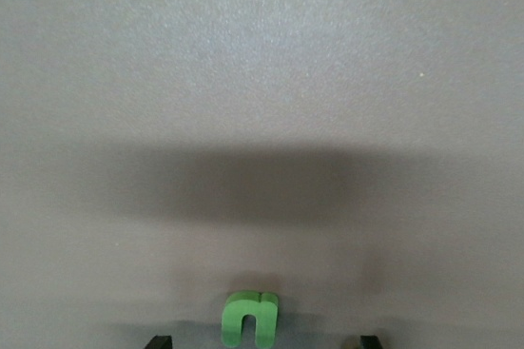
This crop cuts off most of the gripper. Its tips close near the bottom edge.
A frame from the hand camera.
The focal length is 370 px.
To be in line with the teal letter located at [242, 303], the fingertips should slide 0.9 cm left.
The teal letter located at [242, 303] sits 15.4 cm from the camera.
